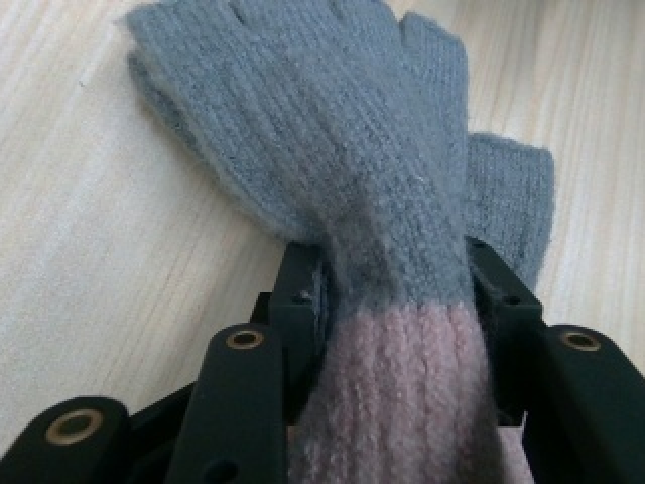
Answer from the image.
[INFO] the spot at [585, 19] depth (from camera): 17.5 cm
[INFO] the spot at [357, 267] camera depth: 8.2 cm
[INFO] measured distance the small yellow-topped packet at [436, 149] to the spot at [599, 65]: Not in view
